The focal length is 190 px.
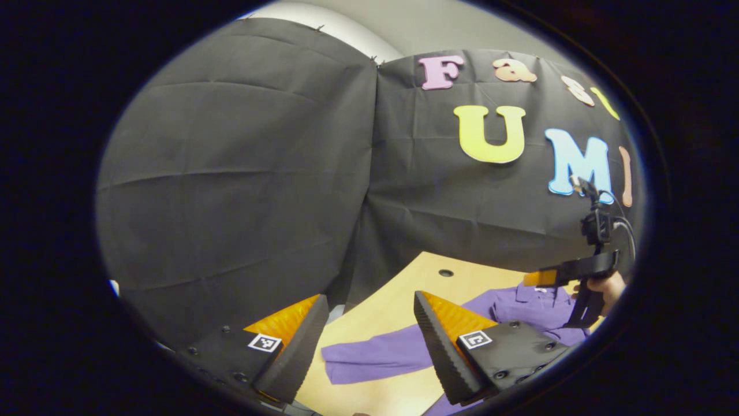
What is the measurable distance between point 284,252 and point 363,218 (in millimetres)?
548

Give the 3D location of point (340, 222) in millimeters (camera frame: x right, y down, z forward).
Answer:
(-154, 63, 1011)

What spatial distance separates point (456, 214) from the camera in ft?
2.568

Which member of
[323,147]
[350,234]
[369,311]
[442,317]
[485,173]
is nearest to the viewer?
[442,317]

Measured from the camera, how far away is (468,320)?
8.3 centimetres

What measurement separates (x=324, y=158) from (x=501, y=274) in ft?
3.265

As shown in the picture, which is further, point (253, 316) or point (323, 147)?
point (323, 147)

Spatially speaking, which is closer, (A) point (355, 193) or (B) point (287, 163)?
(B) point (287, 163)

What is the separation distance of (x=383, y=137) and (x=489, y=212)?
0.794 metres

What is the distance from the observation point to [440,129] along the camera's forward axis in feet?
2.758

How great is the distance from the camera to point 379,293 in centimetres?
45.9

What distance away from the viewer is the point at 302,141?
2.550 feet

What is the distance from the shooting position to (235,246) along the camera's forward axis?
571 millimetres

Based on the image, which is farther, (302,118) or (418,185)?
(418,185)

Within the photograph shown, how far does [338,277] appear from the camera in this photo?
104.6 cm

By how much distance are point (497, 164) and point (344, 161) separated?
78.6cm

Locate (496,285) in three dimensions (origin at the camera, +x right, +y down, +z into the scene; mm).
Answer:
(427, 280, 464)

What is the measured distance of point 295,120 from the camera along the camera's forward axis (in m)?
0.727

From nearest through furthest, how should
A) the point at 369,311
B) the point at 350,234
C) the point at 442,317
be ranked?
the point at 442,317 → the point at 369,311 → the point at 350,234

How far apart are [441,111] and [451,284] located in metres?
0.963

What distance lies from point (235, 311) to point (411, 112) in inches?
58.84

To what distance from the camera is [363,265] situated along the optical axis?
1.168 m

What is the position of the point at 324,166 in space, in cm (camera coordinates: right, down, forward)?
(-22.4, -26.5, 89.4)
